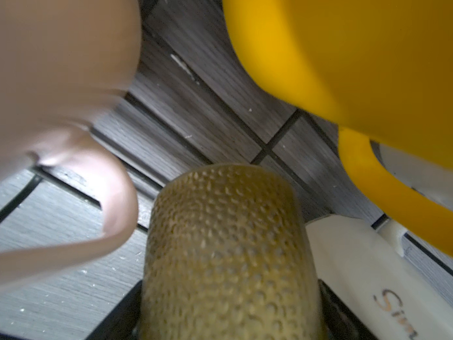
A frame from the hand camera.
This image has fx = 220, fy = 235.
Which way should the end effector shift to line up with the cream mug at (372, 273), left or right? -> Right.
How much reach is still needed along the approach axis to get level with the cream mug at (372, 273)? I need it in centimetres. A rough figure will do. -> 1 cm.
